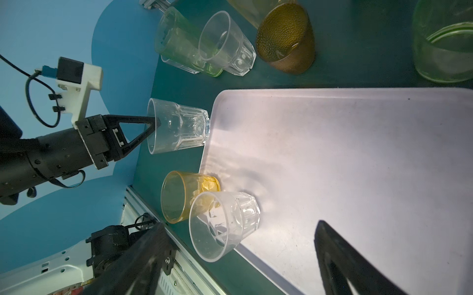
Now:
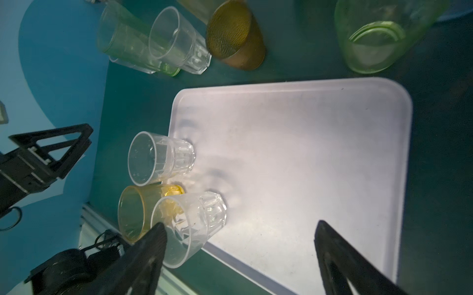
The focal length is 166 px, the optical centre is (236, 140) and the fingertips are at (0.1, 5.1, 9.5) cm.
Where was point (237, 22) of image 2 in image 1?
[287, 25]
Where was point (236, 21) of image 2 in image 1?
[287, 24]
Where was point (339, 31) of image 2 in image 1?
[417, 33]
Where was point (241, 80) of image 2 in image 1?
[286, 83]
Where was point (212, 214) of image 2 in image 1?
[246, 216]
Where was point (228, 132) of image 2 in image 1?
[268, 136]
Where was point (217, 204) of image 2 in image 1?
[251, 206]
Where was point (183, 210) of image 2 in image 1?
[219, 206]
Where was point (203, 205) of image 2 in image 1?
[239, 205]
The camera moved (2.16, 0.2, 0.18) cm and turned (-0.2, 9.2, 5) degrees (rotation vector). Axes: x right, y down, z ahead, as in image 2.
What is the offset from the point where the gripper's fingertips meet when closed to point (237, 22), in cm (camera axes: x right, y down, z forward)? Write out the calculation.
Match in image 1: (287, 25)
Lens distortion: small, but non-square pixels can throw off triangulation
Depth by eye ≈ 24.6 cm
Right of the camera ≈ 0.2 cm
Down from the camera ≈ -16.2 cm
Offset = (right, down, depth) - fingertips = (0.2, -16.2, 24.6) - (0.1, 5.1, 9.5) = (0.1, -21.3, 15.1) cm
Would the fingertips close on that exact spot? no
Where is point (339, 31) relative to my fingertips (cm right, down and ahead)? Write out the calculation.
Match in image 1: (417, 33)
Lens distortion: small
Corrected for the turn = (417, 33) rotated by (0.2, -9.2, -5) degrees = (359, 35)
Parallax in x = 359 - 339 = 20 px
Pixels from centre = 359 - 236 = 123 px
Depth = (focal length × move right - pixels from centre × move ahead) / parallax = (166 × 2.16 - 123 × 0.18) / 20 = (358.56 - 22.14) / 20 = 336.42 / 20 = 16.8 cm
Right of the camera ≈ 10.5 cm
Down from the camera ≈ -10.2 cm
Offset = (right, down, depth) - fingertips = (10.5, -10.2, 16.8) - (0.1, 5.1, 9.5) = (10.4, -15.3, 7.3) cm
Would the fingertips close on that exact spot? no
